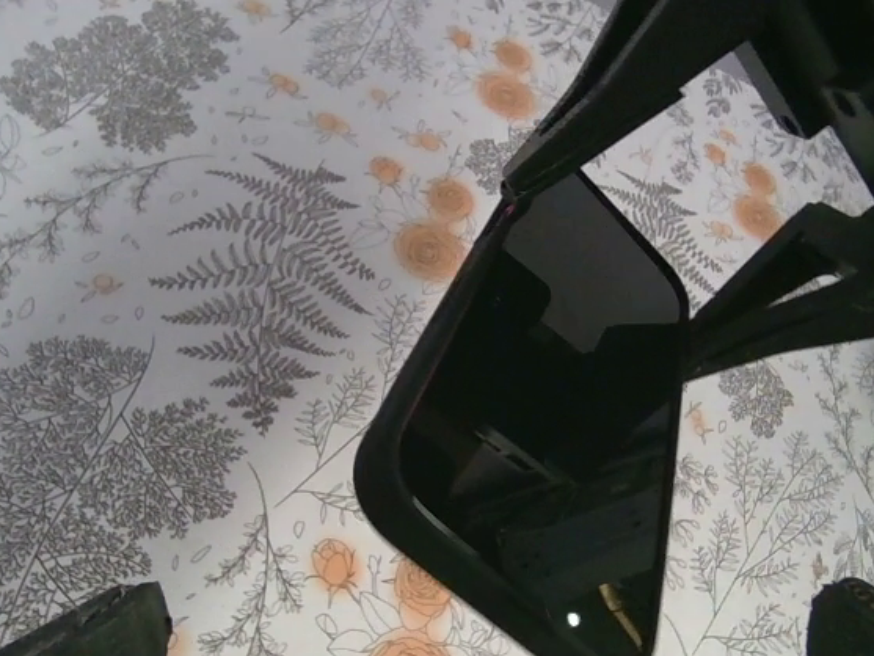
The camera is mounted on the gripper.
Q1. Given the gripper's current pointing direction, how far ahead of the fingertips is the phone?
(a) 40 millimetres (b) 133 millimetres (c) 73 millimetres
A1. a

